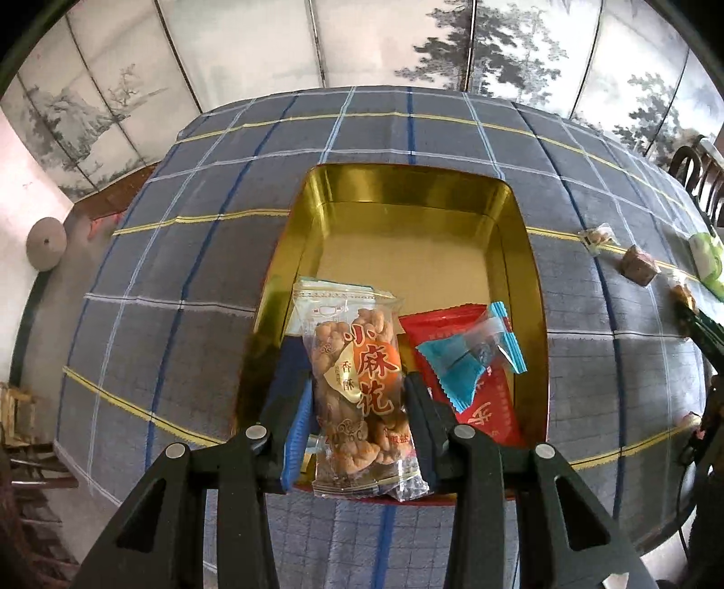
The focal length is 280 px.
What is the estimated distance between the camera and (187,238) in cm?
26.2

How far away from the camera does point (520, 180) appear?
266mm

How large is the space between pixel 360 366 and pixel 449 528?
139 mm

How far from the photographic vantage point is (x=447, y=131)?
12.37 inches

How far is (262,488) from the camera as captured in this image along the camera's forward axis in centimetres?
6.2

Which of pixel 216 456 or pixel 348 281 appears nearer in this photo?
pixel 216 456

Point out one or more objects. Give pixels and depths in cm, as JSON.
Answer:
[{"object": "gold tin", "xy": [408, 190], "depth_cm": 23.1}, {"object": "red packet", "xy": [489, 407], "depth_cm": 14.2}, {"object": "twist-snack packet", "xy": [355, 384], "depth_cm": 11.4}, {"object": "blue wrapper", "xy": [456, 367], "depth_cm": 13.7}]

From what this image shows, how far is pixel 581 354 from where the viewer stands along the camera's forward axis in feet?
0.59

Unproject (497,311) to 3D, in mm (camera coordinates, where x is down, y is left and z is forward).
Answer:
(2, -78, 146)

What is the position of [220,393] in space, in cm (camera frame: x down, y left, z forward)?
(6.6, 10.8, 18.9)

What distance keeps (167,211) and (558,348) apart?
0.46 meters

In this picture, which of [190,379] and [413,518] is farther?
[190,379]

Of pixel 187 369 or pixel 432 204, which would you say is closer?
pixel 187 369

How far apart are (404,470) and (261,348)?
0.11 meters

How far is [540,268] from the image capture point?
216 millimetres

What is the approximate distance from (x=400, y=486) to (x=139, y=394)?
0.24 metres

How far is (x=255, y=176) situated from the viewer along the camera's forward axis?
295 mm

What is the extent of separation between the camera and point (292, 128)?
34.1 centimetres
